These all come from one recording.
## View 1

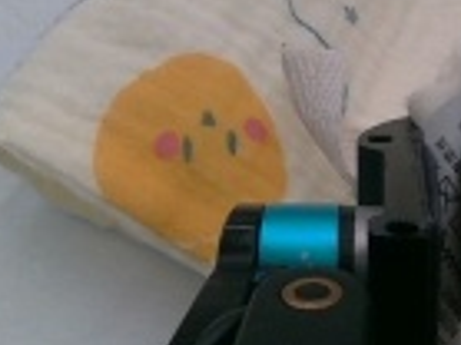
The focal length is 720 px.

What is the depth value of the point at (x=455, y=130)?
approx. 99 mm
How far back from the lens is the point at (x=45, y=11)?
approx. 190 mm
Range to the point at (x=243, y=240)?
approx. 85 mm
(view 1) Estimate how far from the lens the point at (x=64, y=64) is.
approx. 136 mm
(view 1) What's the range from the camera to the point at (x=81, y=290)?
approx. 146 mm
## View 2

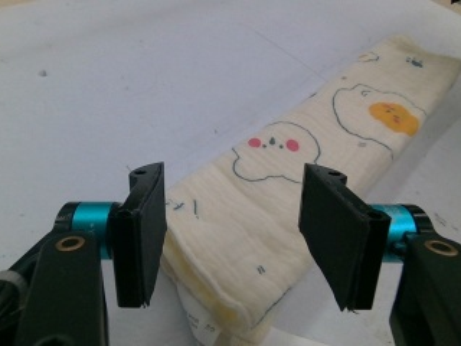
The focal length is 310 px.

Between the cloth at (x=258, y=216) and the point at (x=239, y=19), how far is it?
approx. 243 mm
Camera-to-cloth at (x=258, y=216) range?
approx. 152 mm
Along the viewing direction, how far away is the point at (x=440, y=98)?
approx. 263 mm
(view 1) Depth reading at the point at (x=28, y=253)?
approx. 154 mm
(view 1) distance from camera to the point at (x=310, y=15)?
approx. 152 mm
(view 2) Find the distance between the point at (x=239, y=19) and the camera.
approx. 318 mm
